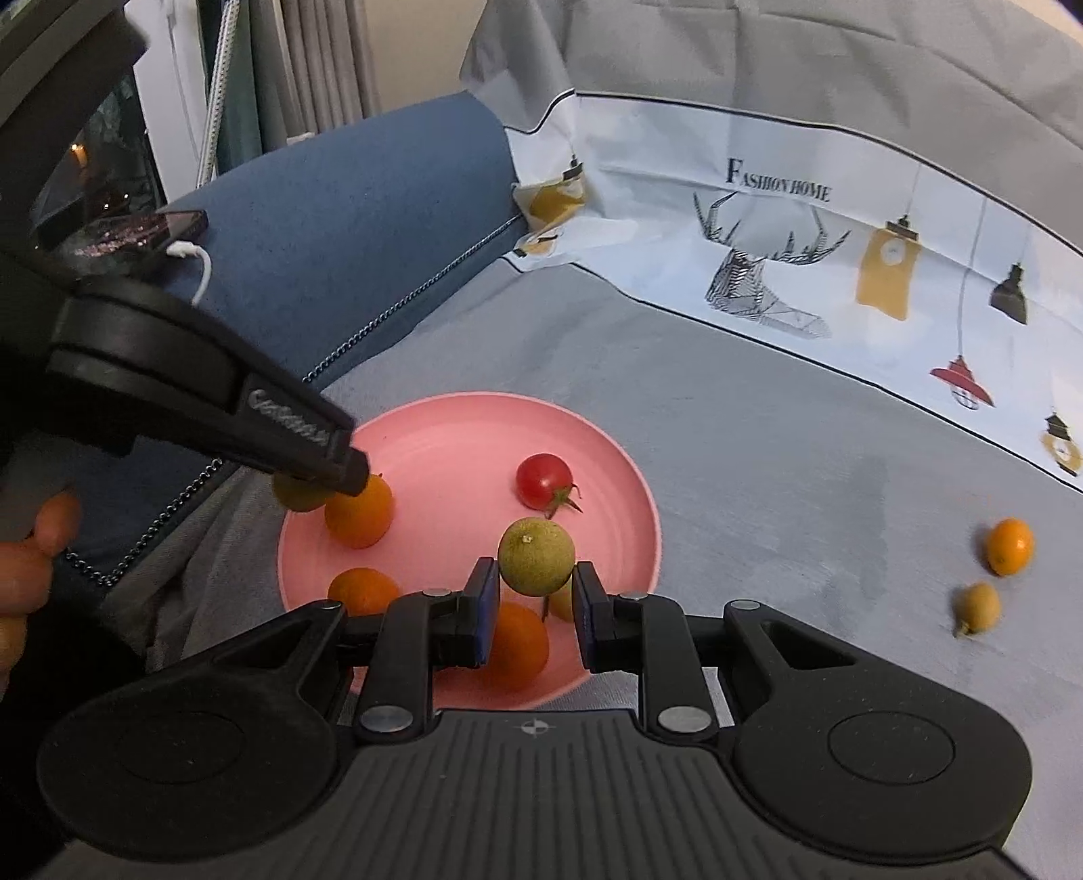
[request] An arrow drawn on the photo from the orange at x=359, y=520 to the yellow fruit at x=535, y=554 points which way horizontally, left or right?
[reply] right
[request] To tow the orange at x=359, y=520 further from the centre of the photo, which side of it should the rope be tied to, left or right?
[reply] left
[request] If a second camera were placed far out along the first camera's view direction, facing back at it, which object would it see as more distant, the yellow fruit at x=535, y=554 or the orange at x=359, y=520?
[reply] the yellow fruit
